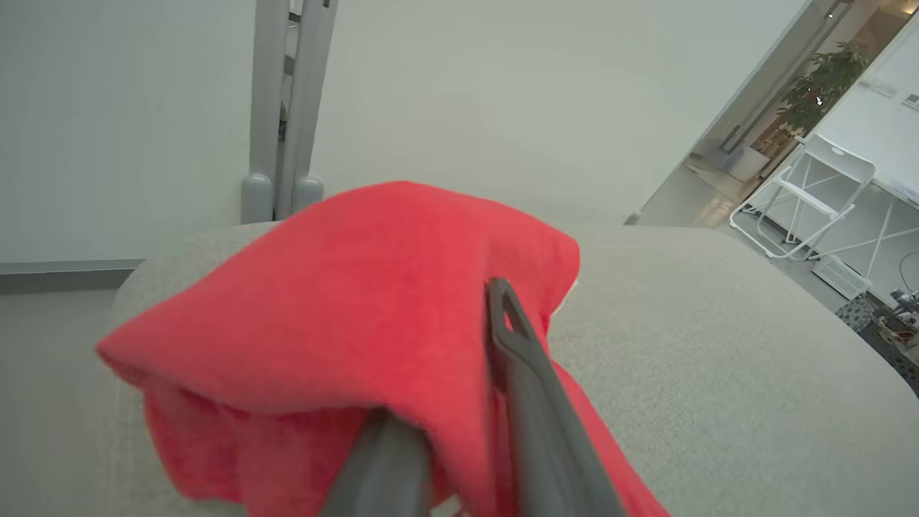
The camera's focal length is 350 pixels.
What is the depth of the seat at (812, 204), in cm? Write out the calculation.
Actual size ≈ 54.0 cm
Edge pixels: (776, 173), (835, 223)
Apparent size = √((835 - 776)² + (223 - 173)²) = 77 px
Depth = focal length × actual size / apparent size = 350 × 54.0 / 77 = 245.5 cm
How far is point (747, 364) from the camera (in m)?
0.357
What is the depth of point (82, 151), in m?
0.386
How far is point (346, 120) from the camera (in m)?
0.511
